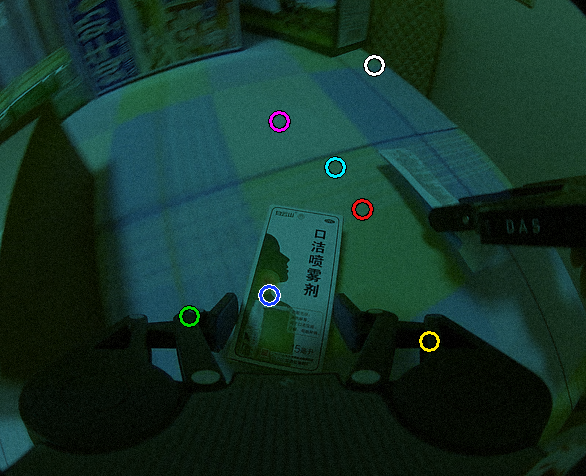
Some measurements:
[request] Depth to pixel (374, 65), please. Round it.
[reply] 42 centimeters
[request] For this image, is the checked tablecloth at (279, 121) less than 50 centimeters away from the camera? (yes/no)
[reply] yes
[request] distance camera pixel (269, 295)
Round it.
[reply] 18 centimeters
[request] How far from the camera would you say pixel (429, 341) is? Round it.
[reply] 7 centimeters
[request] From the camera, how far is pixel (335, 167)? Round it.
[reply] 28 centimeters
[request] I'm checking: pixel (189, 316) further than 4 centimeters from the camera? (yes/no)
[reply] yes
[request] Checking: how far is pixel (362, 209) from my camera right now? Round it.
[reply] 26 centimeters
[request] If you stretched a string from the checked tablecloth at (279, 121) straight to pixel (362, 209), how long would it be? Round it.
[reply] 16 centimeters
